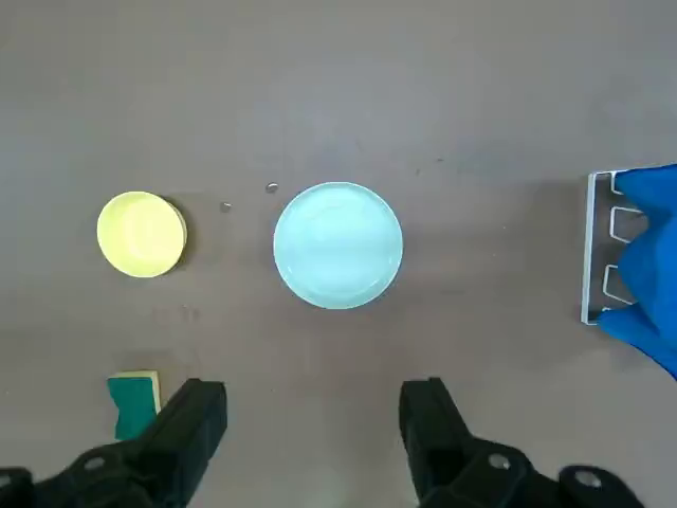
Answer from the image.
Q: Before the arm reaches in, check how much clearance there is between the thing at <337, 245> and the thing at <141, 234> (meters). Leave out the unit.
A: 0.117
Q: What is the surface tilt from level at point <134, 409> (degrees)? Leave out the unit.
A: 0
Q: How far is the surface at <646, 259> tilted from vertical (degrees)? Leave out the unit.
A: 4
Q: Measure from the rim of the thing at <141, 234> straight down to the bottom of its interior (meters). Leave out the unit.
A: 0.037
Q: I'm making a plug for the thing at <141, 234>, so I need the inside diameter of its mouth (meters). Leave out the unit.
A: 0.107
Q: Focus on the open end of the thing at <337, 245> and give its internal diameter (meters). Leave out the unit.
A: 0.172
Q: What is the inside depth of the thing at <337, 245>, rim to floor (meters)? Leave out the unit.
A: 0.015
